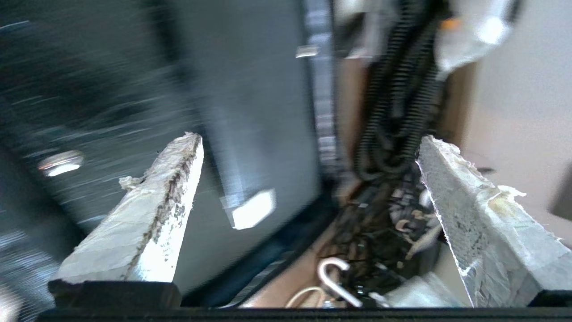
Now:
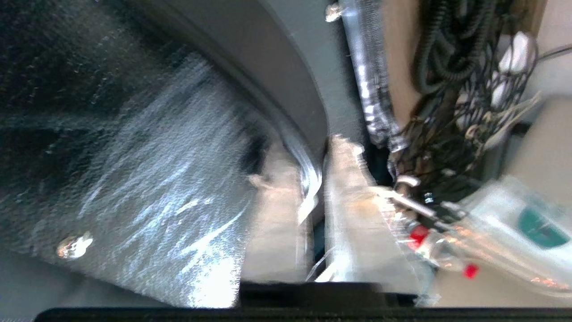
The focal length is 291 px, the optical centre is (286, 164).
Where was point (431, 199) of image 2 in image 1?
[361, 291]
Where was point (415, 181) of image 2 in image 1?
[346, 265]
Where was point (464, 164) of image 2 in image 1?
[396, 261]
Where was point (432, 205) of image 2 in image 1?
[362, 298]
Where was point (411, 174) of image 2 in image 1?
[343, 258]
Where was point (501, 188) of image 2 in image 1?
[425, 286]
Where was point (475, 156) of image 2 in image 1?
[406, 254]
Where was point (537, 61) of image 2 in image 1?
hidden
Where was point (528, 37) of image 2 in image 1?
hidden
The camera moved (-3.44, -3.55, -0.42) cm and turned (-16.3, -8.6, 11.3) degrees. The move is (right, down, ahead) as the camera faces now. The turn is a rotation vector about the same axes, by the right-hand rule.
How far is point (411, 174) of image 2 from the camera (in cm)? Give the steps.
In image 1: (343, 258)
Lens distortion: small
With the camera's turn undone = (343, 258) rotated by (16.3, 8.6, -11.3) degrees = (396, 158)
Parallax in y = 158 - 174 = -16 px
Pixels from centre = 158 - 164 = -6 px
Depth = (focal length * move down - pixels from centre * move ahead) / parallax = (291 * (-3.55) - (-6) * (-0.42)) / (-16) = (-1033.05 - 2.52) / (-16) = -1035.57 / (-16) = 64.7 cm
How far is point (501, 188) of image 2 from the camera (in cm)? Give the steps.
In image 1: (425, 286)
Lens distortion: small
With the camera's turn undone = (425, 286) rotated by (16.3, 8.6, -11.3) degrees = (486, 170)
Parallax in y = 170 - 188 = -18 px
Pixels from centre = 170 - 164 = 6 px
Depth = (focal length * move down - pixels from centre * move ahead) / parallax = (291 * (-3.55) - 6 * (-0.42)) / (-18) = (-1033.05 - (-2.52)) / (-18) = -1030.53 / (-18) = 57.3 cm
